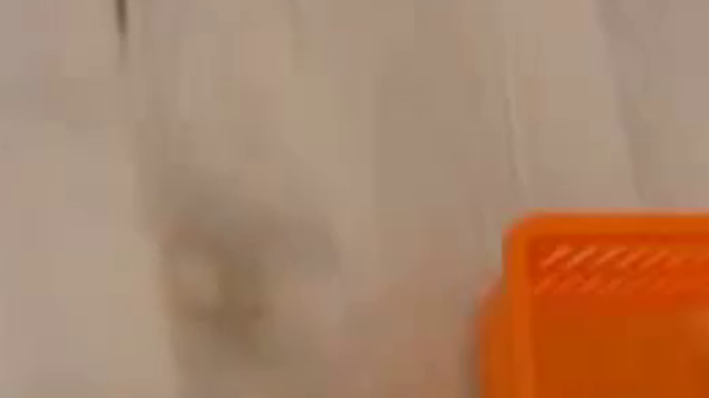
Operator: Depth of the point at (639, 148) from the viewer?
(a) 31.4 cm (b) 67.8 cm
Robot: (a) 31.4 cm
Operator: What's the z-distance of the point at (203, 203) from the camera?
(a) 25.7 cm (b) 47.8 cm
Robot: (a) 25.7 cm
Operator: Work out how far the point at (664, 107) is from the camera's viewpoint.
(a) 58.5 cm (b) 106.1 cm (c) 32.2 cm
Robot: (c) 32.2 cm
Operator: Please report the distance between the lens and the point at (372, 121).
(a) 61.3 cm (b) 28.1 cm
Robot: (b) 28.1 cm
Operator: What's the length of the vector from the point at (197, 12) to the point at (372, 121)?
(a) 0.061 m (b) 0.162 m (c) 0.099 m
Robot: (a) 0.061 m
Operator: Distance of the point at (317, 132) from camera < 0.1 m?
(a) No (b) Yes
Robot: (a) No
